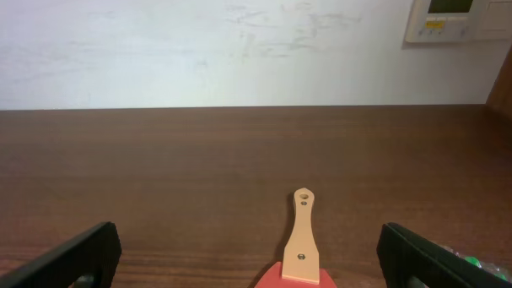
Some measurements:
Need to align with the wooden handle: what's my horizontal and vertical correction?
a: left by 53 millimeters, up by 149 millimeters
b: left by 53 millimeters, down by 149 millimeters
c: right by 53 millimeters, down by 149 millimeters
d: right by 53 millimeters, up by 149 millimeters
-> c
